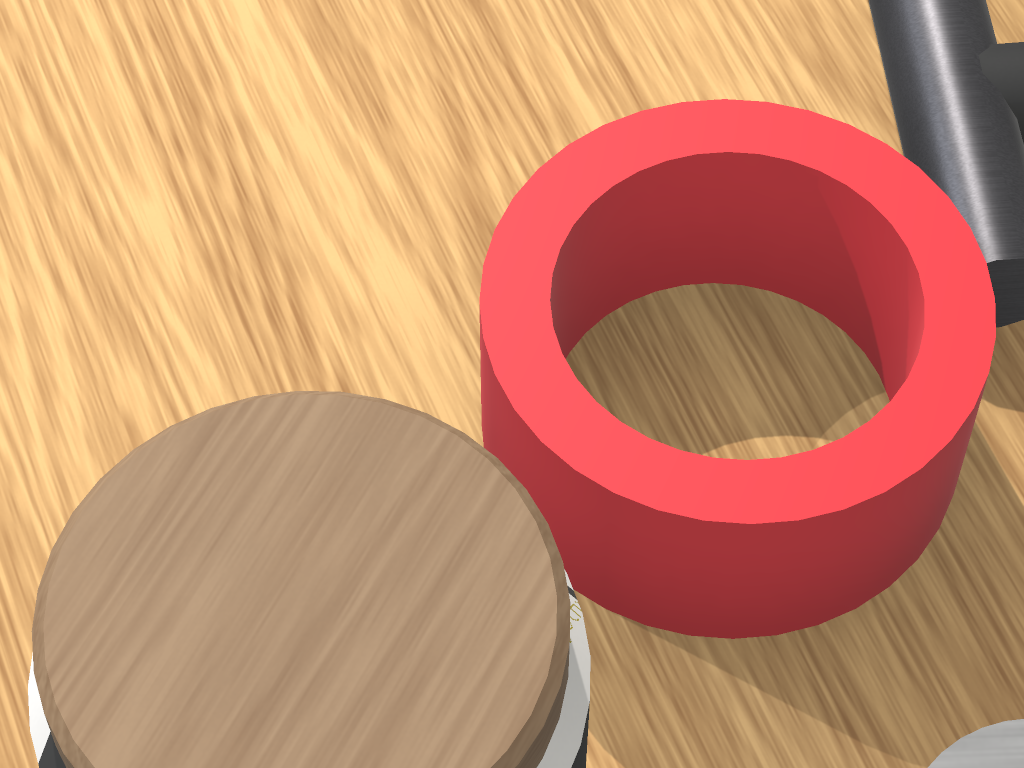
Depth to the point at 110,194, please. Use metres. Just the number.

0.587

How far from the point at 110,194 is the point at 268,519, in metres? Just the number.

0.224

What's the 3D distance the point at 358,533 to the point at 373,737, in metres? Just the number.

0.034

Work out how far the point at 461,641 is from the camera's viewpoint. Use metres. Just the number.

0.368

